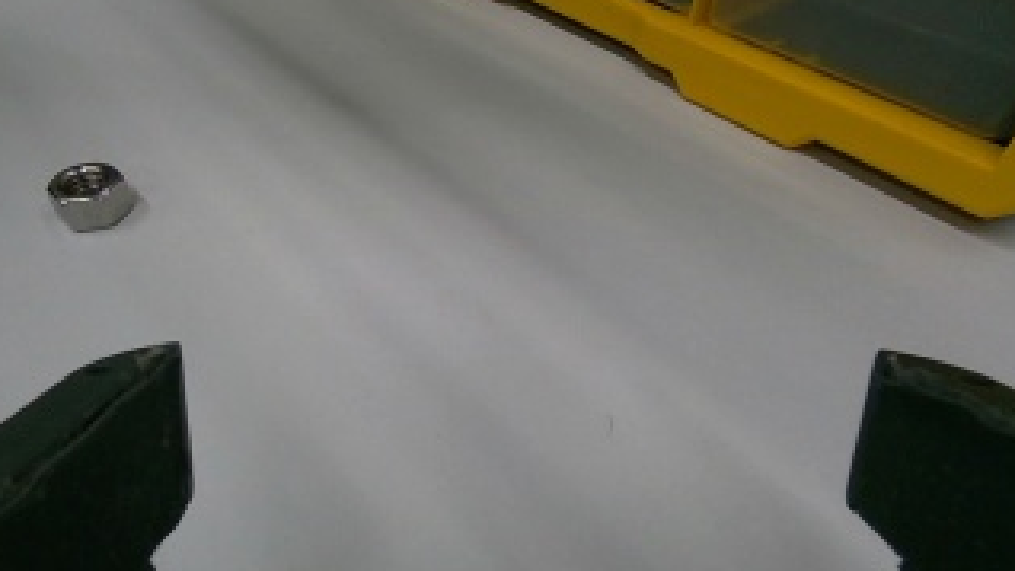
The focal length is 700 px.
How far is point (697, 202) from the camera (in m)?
0.23
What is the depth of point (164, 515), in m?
0.08
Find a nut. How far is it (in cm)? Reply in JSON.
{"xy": [90, 192], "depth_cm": 21.7}
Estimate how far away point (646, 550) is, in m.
0.15
